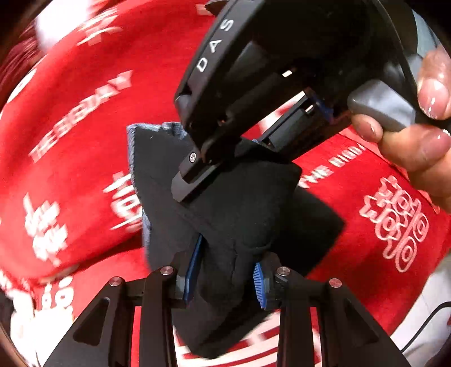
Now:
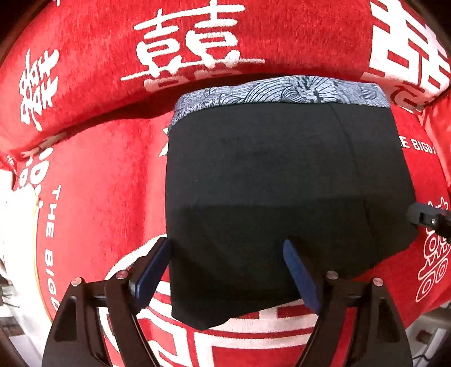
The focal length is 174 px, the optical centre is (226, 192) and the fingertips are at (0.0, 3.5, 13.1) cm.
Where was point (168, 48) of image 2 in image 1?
[134, 201]
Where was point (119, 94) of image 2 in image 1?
[114, 238]
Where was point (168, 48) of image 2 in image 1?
[134, 202]
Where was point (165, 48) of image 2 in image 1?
[133, 202]
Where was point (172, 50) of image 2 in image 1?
[136, 203]
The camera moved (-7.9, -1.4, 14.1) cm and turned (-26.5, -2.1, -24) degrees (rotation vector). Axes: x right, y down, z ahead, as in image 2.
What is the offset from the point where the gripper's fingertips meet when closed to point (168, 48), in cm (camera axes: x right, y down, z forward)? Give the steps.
Match in image 1: (134, 201)
Lens distortion: too large to triangulate
Depth by eye ≈ 16.3 cm
Right of the camera ≈ -7.7 cm
Down from the camera ≈ -19.2 cm
From the fingertips = (right, down, depth) - fingertips = (-7.7, -19.2, 16.3) - (0.0, 3.5, 13.1) = (-7.7, -22.7, 3.2) cm
Would closing now pinch that exact spot? no
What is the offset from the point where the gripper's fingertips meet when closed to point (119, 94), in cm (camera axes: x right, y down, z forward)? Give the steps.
Match in image 1: (114, 238)
Lens distortion: too large to triangulate
Depth by eye ≈ 20.4 cm
Right of the camera ≈ -16.8 cm
Down from the camera ≈ -15.3 cm
From the fingertips = (right, down, depth) - fingertips = (-16.8, -15.3, 20.4) - (0.0, 3.5, 13.1) = (-16.8, -18.8, 7.3) cm
Would closing now pinch that exact spot? no
